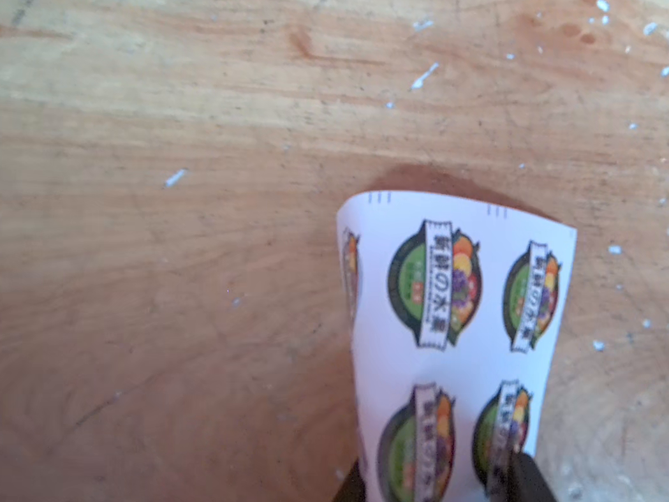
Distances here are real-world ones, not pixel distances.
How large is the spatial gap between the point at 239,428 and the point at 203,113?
0.073 meters

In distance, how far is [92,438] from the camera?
11.5 centimetres

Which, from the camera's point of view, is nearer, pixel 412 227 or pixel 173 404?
pixel 412 227

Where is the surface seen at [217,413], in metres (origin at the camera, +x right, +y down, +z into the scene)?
(-0.025, 0.035, 0.110)

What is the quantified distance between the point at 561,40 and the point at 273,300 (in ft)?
0.320

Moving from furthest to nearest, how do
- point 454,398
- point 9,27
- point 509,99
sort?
1. point 9,27
2. point 509,99
3. point 454,398

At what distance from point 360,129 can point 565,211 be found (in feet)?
0.183

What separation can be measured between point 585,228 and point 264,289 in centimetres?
8.0

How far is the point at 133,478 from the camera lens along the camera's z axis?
112mm

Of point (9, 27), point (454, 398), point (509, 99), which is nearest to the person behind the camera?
point (454, 398)

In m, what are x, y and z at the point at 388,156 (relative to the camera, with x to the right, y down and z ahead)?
(0.014, -0.023, 0.108)

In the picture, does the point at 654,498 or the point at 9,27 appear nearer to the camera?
the point at 654,498

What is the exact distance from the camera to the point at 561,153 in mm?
99

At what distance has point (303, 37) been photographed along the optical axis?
0.116 m

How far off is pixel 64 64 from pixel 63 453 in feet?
0.290

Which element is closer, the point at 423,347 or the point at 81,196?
the point at 423,347

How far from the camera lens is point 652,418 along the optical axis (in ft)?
0.290

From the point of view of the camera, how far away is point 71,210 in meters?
0.123

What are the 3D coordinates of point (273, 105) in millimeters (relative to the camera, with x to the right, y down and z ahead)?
(-14, -35, 116)

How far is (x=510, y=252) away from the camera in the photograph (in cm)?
8.4

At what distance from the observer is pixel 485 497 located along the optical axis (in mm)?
78

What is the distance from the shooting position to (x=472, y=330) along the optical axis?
0.081m

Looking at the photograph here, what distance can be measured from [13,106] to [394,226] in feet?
0.342
